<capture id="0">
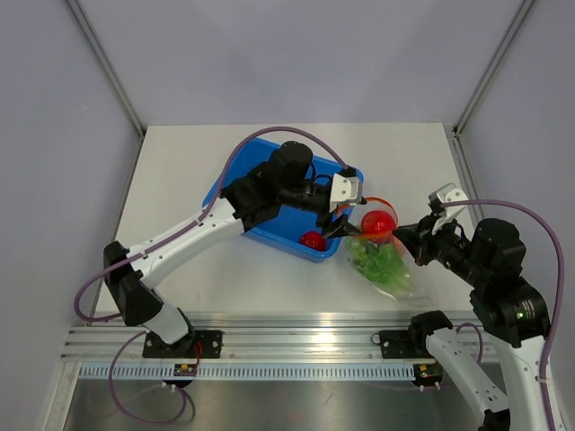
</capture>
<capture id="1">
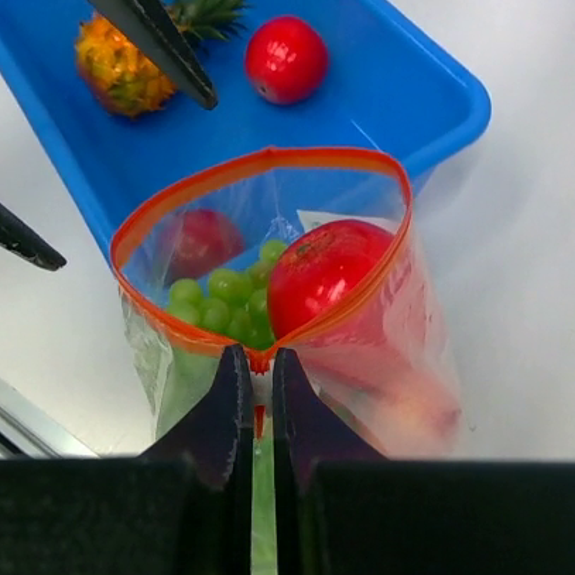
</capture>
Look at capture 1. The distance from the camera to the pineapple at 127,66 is fifty centimetres.
